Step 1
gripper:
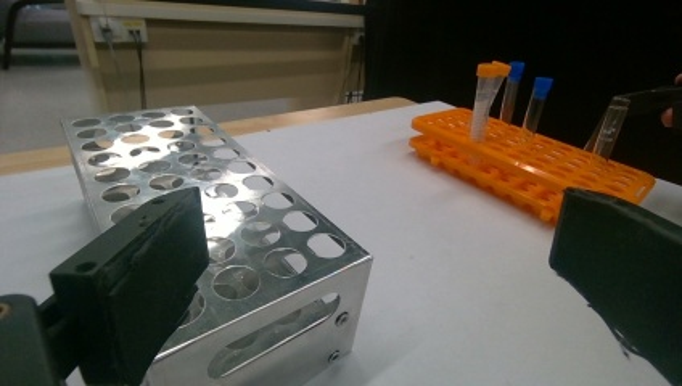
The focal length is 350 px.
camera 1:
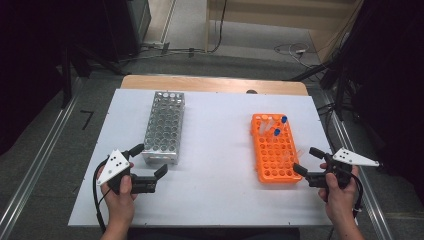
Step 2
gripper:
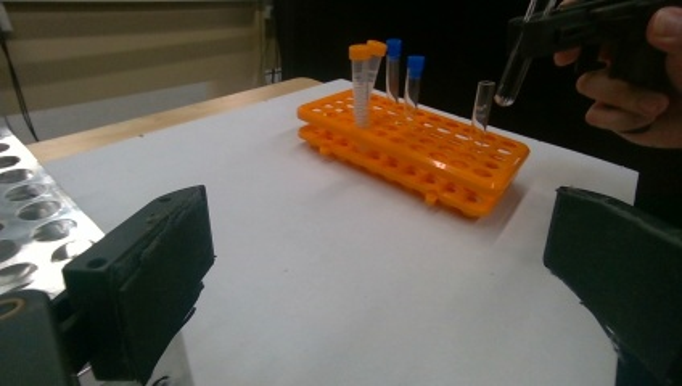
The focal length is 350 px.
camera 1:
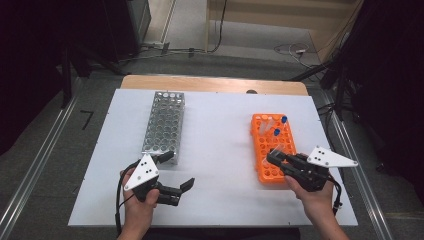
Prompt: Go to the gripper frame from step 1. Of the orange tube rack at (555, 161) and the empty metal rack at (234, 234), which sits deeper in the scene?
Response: the orange tube rack

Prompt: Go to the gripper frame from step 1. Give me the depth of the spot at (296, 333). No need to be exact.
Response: 161 millimeters

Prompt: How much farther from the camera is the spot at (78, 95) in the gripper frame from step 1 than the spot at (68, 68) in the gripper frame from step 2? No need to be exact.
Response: 1165 millimeters

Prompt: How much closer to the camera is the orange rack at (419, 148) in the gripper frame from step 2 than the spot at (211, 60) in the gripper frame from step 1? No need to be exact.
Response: 1164 millimeters

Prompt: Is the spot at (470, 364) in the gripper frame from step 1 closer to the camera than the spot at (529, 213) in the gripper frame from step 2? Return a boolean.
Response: true

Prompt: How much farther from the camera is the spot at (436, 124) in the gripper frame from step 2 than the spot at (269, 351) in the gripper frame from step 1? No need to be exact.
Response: 255 millimeters

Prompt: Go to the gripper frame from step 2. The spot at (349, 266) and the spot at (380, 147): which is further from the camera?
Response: the spot at (380, 147)

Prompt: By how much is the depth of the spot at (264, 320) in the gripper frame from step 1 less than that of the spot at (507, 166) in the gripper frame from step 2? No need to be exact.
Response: 194 millimeters

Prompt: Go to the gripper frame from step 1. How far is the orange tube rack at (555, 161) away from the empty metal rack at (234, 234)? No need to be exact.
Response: 352 millimeters

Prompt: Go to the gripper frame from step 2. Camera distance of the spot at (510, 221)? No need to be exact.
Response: 344 millimeters

